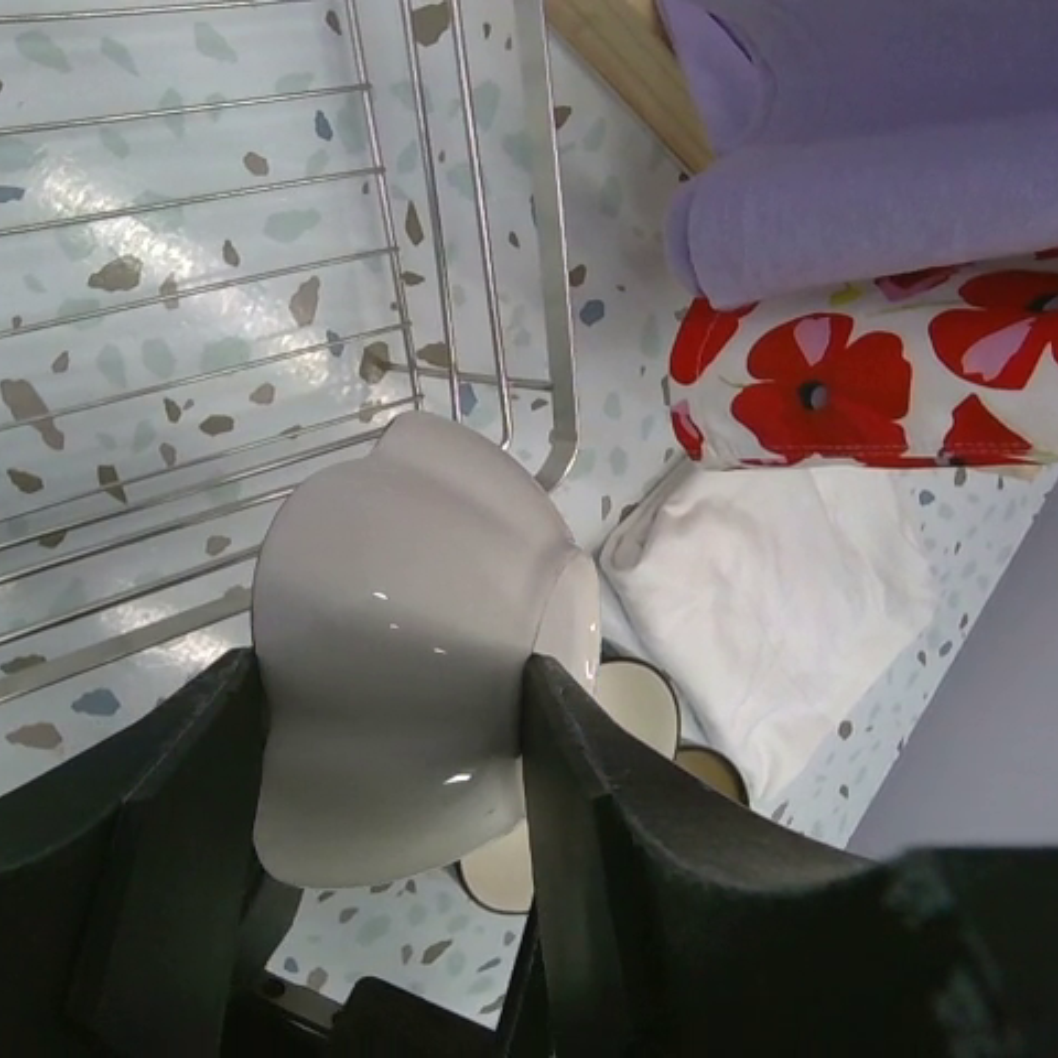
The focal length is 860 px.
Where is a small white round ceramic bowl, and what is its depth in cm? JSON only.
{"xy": [417, 567], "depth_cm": 14.2}
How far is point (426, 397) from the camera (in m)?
0.393
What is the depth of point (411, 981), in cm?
49.1
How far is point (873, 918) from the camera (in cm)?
3.7
